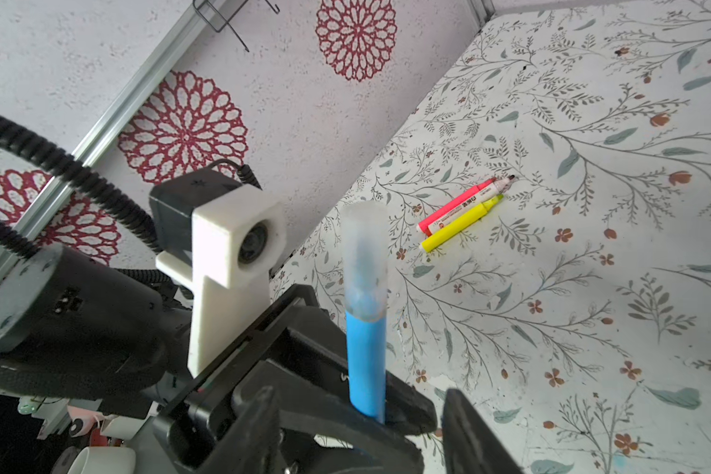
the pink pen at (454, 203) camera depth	43.6 centimeters
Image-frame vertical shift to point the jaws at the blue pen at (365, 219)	Up
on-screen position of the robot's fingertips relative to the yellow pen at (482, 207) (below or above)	Below
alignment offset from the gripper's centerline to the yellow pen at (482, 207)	Right: 15.9 centimeters / down: 7.7 centimeters
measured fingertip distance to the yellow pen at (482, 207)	35.5 centimeters
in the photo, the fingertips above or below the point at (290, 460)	Above
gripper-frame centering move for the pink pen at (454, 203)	Right: 13.3 centimeters / down: 8.5 centimeters
